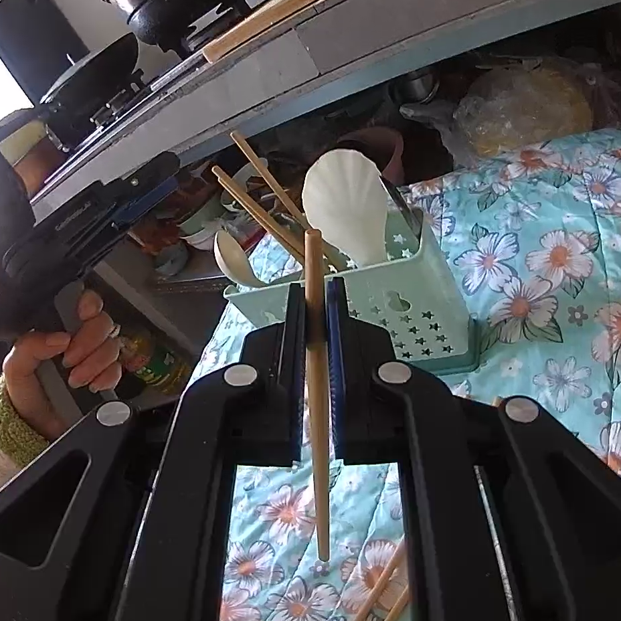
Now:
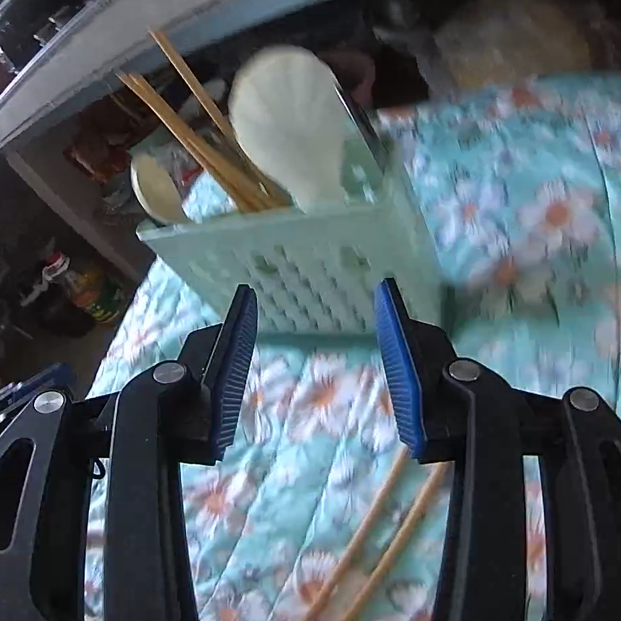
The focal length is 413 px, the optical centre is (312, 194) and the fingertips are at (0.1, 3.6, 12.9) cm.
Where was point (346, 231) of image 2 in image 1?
[391, 279]
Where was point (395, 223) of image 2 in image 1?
[429, 273]
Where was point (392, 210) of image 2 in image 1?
[426, 263]
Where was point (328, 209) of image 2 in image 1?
[375, 264]
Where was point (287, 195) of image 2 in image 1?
[344, 258]
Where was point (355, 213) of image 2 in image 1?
[396, 265]
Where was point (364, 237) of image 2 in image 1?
[405, 284]
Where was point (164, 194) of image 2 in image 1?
[240, 262]
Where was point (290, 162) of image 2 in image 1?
[346, 234]
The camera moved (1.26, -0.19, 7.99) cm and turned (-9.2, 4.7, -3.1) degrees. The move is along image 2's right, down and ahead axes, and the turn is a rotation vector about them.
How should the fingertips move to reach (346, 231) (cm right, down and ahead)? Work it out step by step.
In image 1: (391, 279)
Lens distortion: too large to triangulate
Depth ~ 20.5 cm
Right of the camera = (x - centre x) * depth / focal length = (346 - 312) * 20.5 / 413 = 1.7 cm
Down from the camera = (y - centre y) * depth / focal length = (231 - 194) * 20.5 / 413 = 1.8 cm
Offset = (right, down, depth) - fingertips = (1.7, 1.8, 20.5) - (0.1, 3.6, 12.9) = (1.6, -1.8, 7.6) cm
Between the fingers? no
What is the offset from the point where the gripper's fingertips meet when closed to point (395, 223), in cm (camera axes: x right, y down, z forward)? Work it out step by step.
In image 1: (429, 273)
Lens distortion: too large to triangulate
Depth ~ 20.0 cm
Right of the camera = (x - centre x) * depth / focal length = (395 - 312) * 20.0 / 413 = 4.0 cm
Down from the camera = (y - centre y) * depth / focal length = (223 - 194) * 20.0 / 413 = 1.4 cm
Offset = (right, down, depth) - fingertips = (4.0, 1.4, 20.0) - (0.1, 3.6, 12.9) = (3.9, -2.2, 7.1) cm
Between the fingers? no
